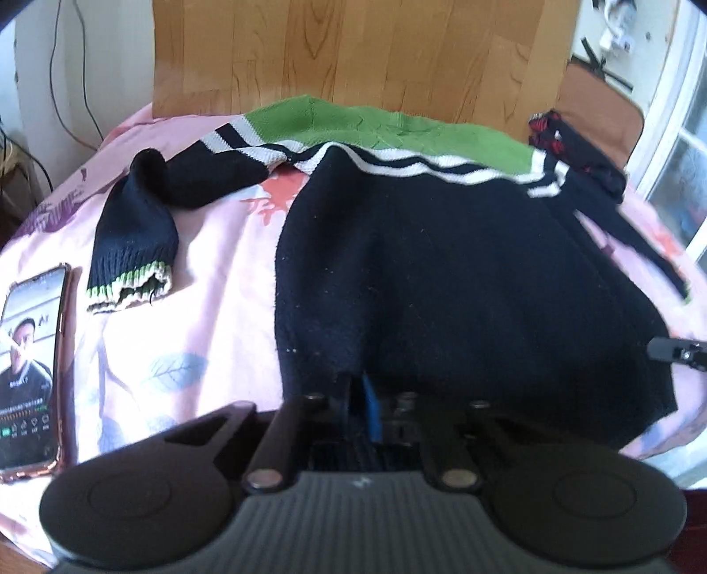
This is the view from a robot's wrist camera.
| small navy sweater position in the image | (442, 265) |
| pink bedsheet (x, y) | (177, 353) |
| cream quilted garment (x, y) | No cream quilted garment in this image. |
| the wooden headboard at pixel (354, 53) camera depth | 46.1 cm. |
